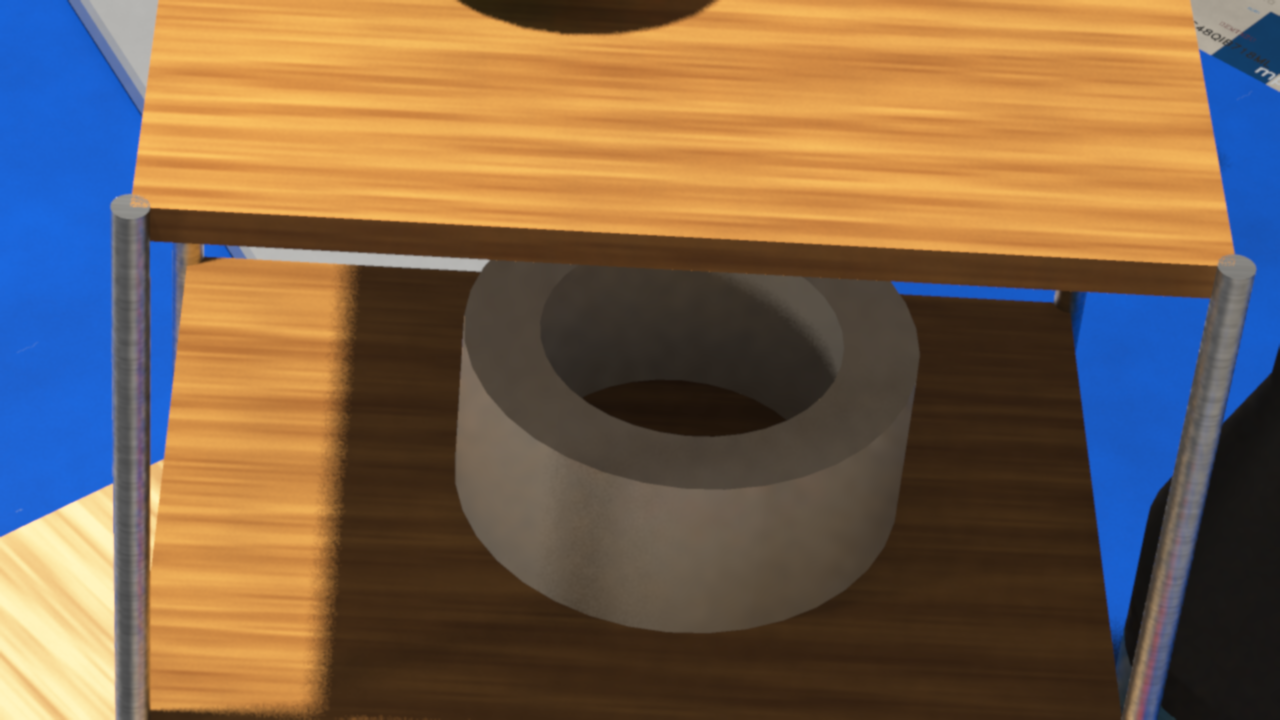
(1) Point x=110, y=53 or point x=168, y=17: which one is nearer the camera? Tell me briefly.
Solution: Point x=168, y=17, it seems.
(2) what is distance of point x=1275, y=433 to the camera
Use cm. Tell me briefly.
Solution: Depth: 102.0 cm.
(3) How far away does point x=847, y=529 sit from the point where this was shot, in cm? Tell me briefly.
Solution: Roughly 104.8 cm from the viewpoint.
